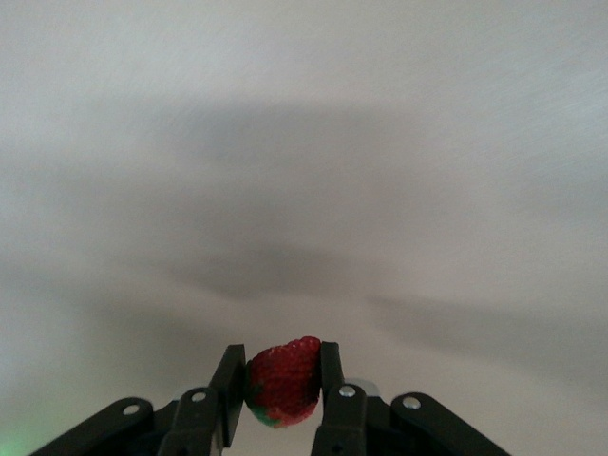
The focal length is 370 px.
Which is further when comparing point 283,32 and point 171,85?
point 171,85

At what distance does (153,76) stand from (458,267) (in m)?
0.226

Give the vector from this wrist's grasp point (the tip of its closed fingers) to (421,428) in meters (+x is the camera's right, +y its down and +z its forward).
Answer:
(0.041, -0.007, -0.067)

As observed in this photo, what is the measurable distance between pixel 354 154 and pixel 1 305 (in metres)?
0.369

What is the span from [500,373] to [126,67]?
1.020ft

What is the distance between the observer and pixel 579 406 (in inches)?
8.62

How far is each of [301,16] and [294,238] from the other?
13.0 centimetres

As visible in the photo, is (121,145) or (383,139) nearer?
(383,139)

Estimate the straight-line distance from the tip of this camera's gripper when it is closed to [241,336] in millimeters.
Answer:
121

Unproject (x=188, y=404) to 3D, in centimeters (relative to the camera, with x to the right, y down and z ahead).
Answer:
(-3.6, 5.4, 11.2)

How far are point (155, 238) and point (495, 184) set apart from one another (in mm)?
230

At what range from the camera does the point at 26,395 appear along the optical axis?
38.2 cm

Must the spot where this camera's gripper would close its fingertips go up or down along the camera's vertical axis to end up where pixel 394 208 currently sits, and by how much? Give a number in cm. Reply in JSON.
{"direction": "up", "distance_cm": 7.2}

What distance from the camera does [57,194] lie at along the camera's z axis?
290 millimetres

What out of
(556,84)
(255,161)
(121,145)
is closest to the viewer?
(556,84)

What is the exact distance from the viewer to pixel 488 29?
180mm

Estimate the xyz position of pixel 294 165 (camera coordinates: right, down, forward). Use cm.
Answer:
(-0.7, -3.9, 22.7)

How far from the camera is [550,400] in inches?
8.78

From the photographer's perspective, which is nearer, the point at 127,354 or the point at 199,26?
the point at 199,26

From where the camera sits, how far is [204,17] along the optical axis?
0.217m

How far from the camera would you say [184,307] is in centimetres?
28.4

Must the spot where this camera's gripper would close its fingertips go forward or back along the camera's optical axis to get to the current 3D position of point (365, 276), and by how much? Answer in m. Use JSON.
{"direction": "forward", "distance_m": 0.071}

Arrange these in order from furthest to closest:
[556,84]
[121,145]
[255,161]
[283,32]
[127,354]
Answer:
[127,354] → [121,145] → [255,161] → [283,32] → [556,84]

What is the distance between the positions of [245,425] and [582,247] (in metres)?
0.262

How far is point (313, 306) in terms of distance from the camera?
0.826ft

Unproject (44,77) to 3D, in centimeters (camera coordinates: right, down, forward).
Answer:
(-19.0, -11.0, 26.3)

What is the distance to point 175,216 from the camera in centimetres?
26.2
